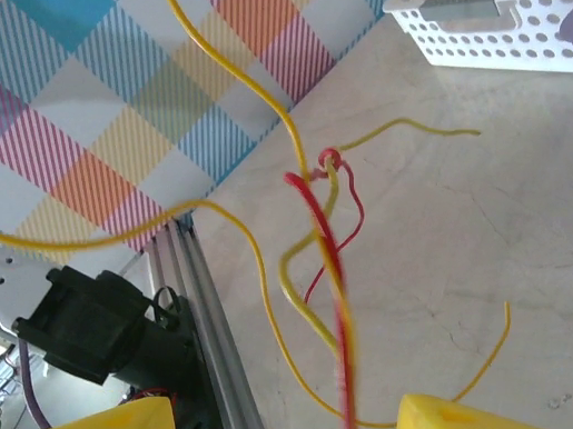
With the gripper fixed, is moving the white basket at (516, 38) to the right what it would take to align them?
no

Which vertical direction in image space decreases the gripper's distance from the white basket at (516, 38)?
up

